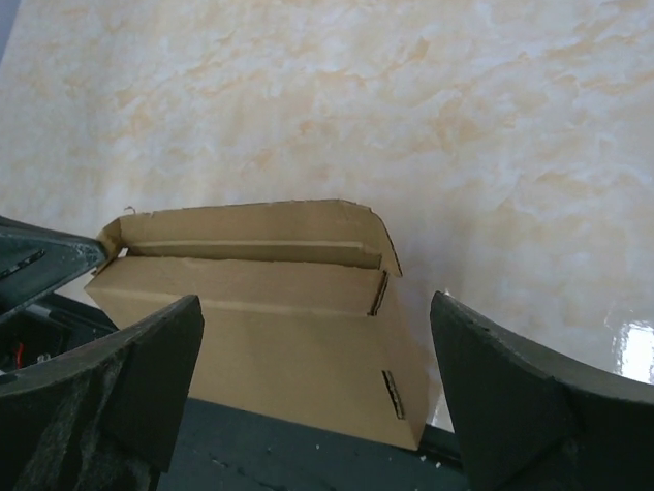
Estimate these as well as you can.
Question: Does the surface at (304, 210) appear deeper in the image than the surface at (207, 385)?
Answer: No

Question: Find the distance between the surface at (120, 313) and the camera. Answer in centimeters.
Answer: 25.9 cm

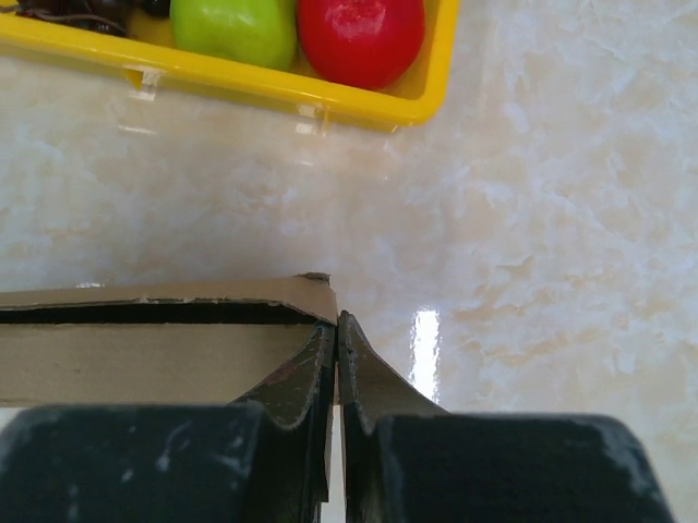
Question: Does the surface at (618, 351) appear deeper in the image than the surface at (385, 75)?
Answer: Yes

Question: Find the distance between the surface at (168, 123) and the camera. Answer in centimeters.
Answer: 28.5 cm

